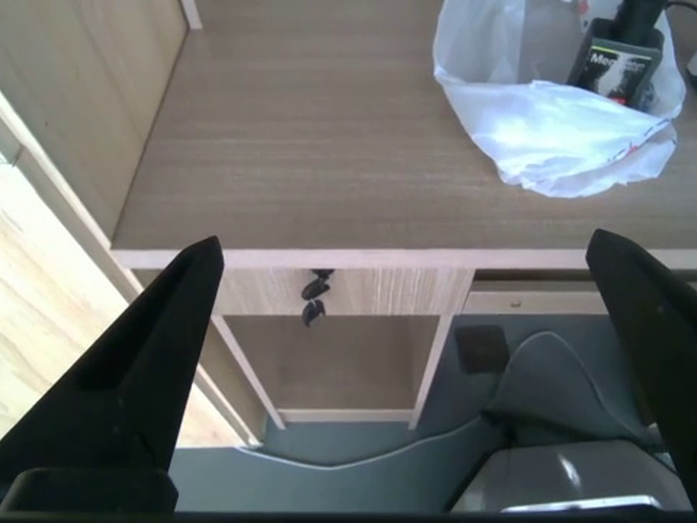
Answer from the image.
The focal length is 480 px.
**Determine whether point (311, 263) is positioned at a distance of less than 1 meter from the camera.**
yes

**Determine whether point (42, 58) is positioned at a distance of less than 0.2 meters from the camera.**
no

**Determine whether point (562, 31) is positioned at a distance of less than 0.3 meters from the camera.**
no

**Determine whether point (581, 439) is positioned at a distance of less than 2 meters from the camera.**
yes

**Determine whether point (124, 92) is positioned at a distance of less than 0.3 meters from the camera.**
no

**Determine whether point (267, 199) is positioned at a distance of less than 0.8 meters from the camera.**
yes

